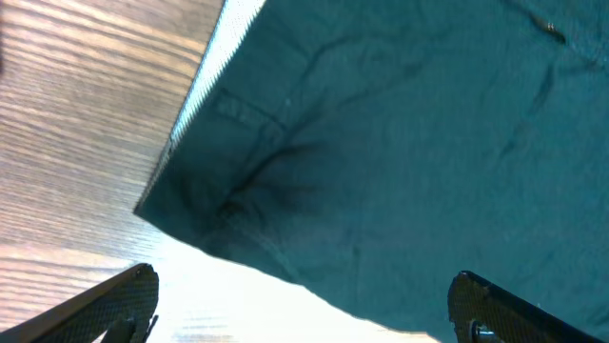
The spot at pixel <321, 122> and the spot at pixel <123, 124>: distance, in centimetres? Approx. 12.5cm
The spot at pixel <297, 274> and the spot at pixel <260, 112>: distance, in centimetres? Approx. 12.9cm
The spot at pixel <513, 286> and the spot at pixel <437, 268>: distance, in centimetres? Approx. 8.0cm
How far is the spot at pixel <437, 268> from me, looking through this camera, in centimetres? Approx. 25.7cm
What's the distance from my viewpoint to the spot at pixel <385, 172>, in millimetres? Approx. 223mm
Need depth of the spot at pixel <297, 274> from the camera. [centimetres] Approx. 24.3cm
